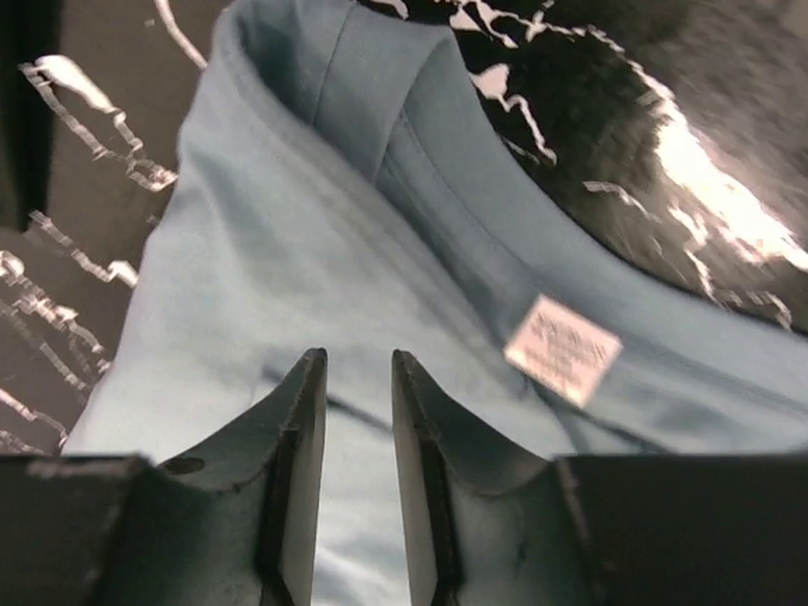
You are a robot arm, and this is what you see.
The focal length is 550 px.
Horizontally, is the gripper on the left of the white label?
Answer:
yes
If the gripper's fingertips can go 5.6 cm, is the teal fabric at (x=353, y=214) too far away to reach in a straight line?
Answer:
no
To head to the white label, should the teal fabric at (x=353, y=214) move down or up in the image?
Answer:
down
